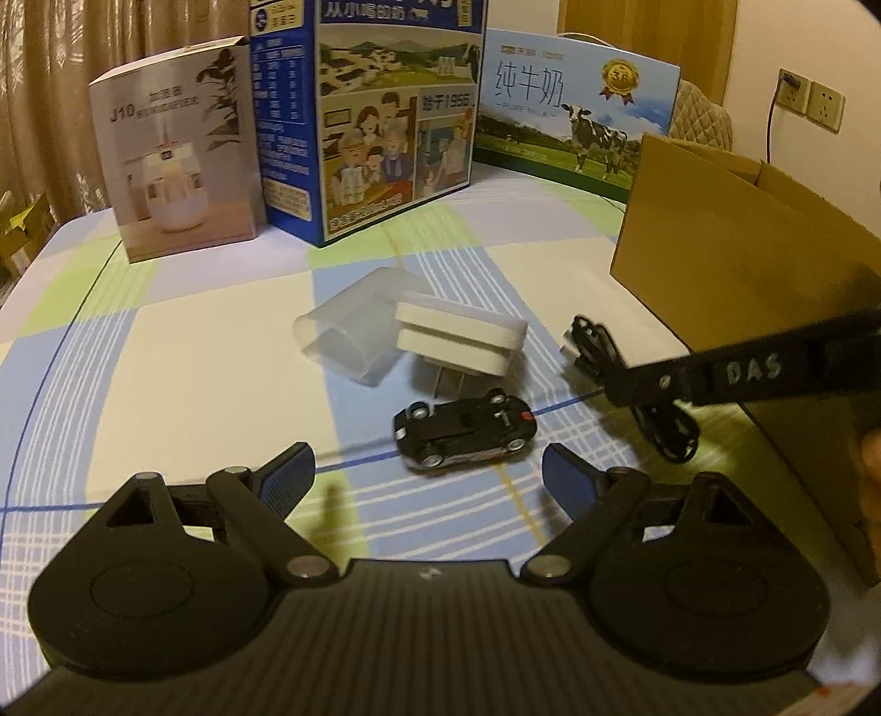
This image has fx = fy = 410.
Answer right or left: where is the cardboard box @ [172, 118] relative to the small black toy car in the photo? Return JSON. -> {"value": "left"}
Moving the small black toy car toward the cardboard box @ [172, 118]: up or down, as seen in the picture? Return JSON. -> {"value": "up"}
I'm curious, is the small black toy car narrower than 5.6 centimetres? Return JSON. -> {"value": true}
